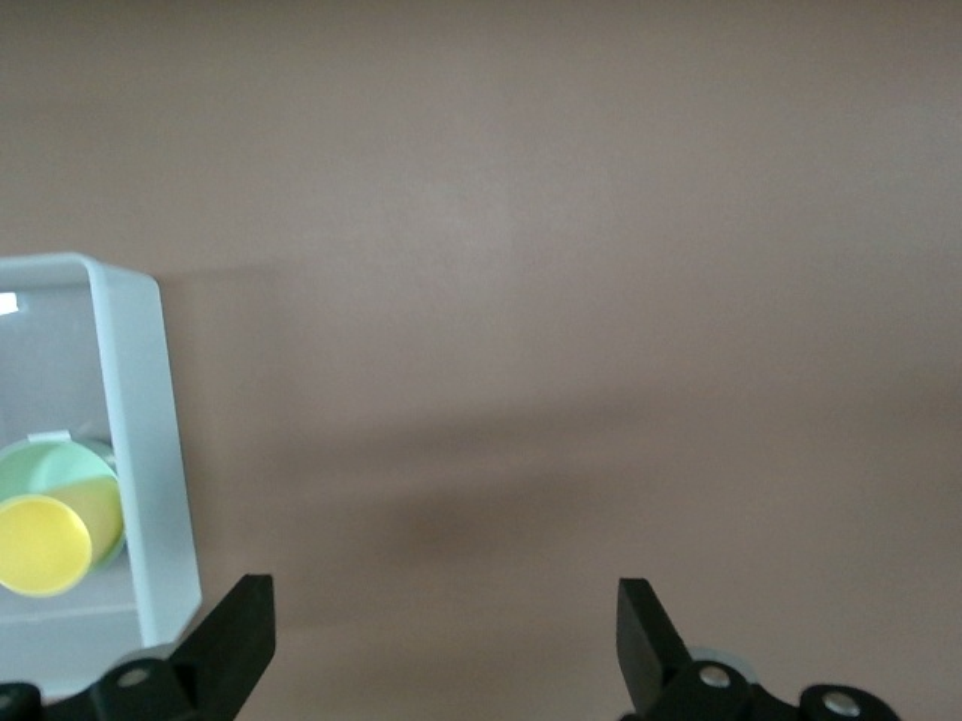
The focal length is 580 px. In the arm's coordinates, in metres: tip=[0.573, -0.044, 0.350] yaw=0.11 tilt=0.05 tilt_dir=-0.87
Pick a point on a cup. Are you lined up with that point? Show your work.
Cup: at (62, 517)
Where the gripper would land: (463, 386)
Error right in the image ≈ -0.308 m
Error up in the image ≈ -0.082 m
Image right, in the arm's axes = (cos(yaw), sin(yaw)) = (cos(0.11), sin(0.11)) = (0.994, 0.110)
Image up, in the arm's axes = (-sin(yaw), cos(yaw)) = (-0.110, 0.994)
Move = error right * image right + error up * image up = -0.308 * (0.994, 0.110) + (-0.082) * (-0.110, 0.994) = (-0.297, -0.115) m
Goal = tip + move = (0.573, -0.044) + (-0.297, -0.115) = (0.276, -0.159) m
Length of the move = sqrt((-0.297)^2 + (-0.115)^2) = 0.318 m
Lined up (within 0.02 m)? 0.318 >= 0.02, so no
